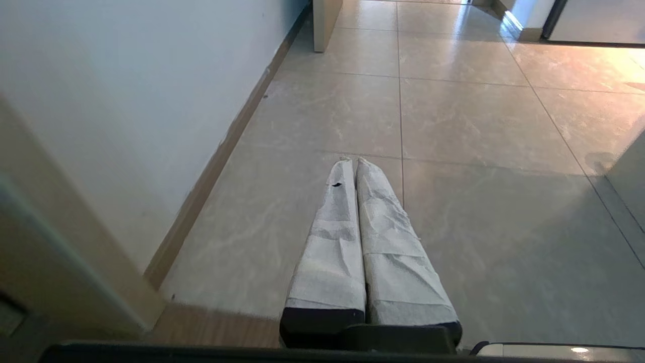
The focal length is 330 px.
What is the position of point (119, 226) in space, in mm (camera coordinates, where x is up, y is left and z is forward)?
(-80, 410, 664)

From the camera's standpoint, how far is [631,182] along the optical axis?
0.975m

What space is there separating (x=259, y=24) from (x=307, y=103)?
1.217ft

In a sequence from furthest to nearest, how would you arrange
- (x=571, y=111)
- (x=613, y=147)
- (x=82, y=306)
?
(x=571, y=111) > (x=613, y=147) > (x=82, y=306)

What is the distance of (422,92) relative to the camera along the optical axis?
1.473 m

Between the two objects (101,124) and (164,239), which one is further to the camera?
(164,239)

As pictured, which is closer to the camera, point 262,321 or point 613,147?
point 262,321

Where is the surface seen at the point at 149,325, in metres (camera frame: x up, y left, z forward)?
(-0.302, 0.377, 0.713)

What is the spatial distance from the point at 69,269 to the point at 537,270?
1.007 meters

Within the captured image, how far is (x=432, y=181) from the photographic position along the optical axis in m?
1.062

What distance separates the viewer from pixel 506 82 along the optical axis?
1541 millimetres

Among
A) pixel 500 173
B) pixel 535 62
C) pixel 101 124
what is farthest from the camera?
pixel 535 62

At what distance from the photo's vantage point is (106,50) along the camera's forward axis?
581mm

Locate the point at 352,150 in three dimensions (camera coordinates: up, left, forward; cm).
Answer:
(12.8, -10.6, 116.5)

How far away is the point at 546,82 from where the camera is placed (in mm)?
1539

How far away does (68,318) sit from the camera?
714 mm

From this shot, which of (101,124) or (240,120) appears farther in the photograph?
(240,120)

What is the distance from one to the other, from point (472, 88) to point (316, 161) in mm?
876

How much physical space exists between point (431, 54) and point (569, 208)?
44.05 inches

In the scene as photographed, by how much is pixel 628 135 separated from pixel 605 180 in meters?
0.335

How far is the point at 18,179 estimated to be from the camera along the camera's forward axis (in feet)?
1.341

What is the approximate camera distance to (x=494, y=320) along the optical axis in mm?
743

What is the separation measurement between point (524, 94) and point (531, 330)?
1.132m
